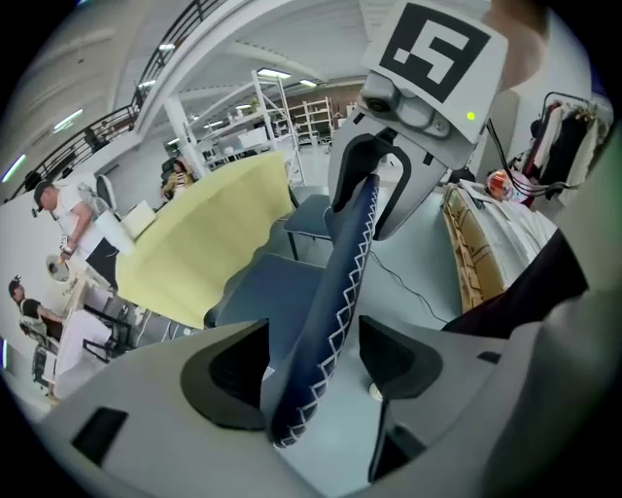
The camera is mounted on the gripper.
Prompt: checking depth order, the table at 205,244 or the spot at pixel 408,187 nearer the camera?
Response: The spot at pixel 408,187, I think.

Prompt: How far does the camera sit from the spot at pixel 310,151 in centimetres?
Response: I'd say 505.2 centimeters.

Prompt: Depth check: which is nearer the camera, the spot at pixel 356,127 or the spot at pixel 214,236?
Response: The spot at pixel 356,127 is nearer the lens.

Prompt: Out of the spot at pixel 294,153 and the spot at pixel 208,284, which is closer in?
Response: The nearer one is the spot at pixel 208,284.

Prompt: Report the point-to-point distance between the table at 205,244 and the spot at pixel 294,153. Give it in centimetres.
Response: 237.7 centimeters

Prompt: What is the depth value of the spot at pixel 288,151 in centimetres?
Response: I'd estimate 222.6 centimeters.

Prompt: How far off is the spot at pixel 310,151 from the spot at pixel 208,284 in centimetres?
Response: About 584.4 centimeters, straight-line.

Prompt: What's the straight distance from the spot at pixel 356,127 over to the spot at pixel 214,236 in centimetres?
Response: approx 70.6 centimeters

